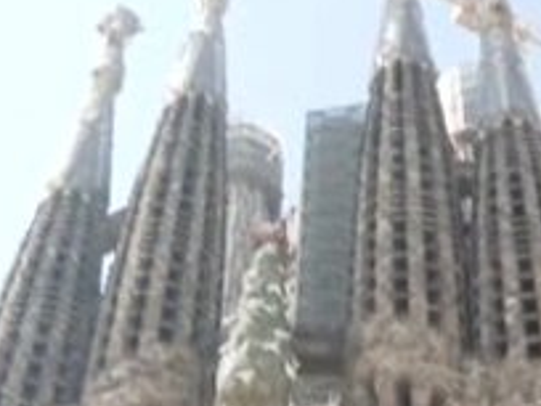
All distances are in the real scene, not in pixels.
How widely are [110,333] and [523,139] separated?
8.63 m

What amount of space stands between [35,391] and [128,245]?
9.91 feet

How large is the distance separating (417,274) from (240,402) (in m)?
4.85

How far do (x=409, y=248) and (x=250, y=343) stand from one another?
14.0ft

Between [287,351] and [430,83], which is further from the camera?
[430,83]

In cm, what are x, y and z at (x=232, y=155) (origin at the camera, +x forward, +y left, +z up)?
(4813, 96, 119)

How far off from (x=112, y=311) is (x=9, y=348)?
70.9 inches

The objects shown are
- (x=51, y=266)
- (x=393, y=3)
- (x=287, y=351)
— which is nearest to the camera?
(x=287, y=351)

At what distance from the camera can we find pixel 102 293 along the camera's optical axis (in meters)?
32.1

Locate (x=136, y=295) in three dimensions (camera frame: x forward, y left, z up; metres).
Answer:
(29.59, 2.06, -1.43)

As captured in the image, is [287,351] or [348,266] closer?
[287,351]

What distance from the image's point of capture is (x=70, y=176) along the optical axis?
34.8 m

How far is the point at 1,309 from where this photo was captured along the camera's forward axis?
31.1 m

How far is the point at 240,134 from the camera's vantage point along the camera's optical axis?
49264 mm

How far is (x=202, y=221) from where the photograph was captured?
105 ft

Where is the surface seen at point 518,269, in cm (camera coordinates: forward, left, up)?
(2975, -387, -103)

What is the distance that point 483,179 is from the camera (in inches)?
1284

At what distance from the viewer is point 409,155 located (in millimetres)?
32366

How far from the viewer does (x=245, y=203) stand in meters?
46.7

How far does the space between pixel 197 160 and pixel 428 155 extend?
407 centimetres

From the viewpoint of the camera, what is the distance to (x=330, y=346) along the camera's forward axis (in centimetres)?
3108

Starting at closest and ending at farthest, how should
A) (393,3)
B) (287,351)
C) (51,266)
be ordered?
1. (287,351)
2. (51,266)
3. (393,3)
